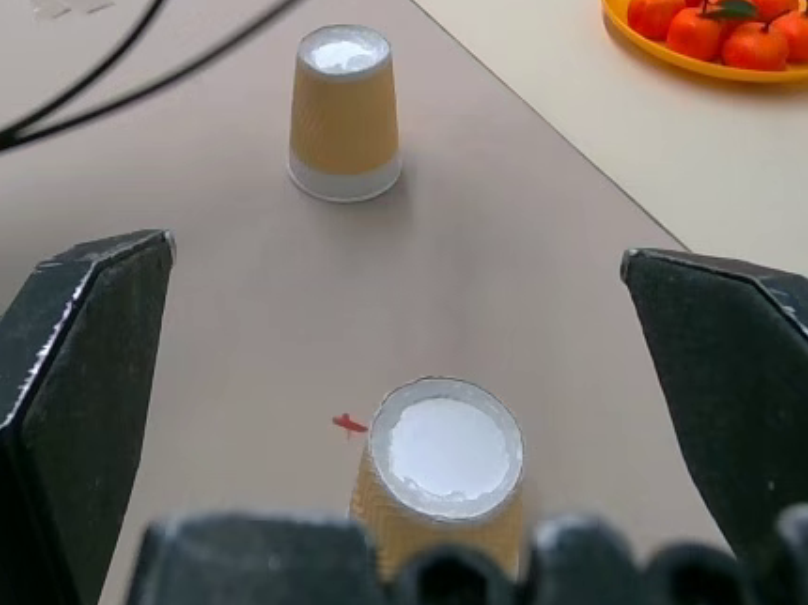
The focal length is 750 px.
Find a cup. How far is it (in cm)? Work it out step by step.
Position in the image: (346, 158)
Endpoints: (345, 25), (345, 201)
Size in pixels = 201 - 25 = 176 px
Real size ≈ 10.0 cm
Depth = focal length · real size / size in pixels = 750 · 10.0 / 176 = 42.6 cm
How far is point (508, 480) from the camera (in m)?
0.233
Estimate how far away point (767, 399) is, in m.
0.072
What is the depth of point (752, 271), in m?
0.078
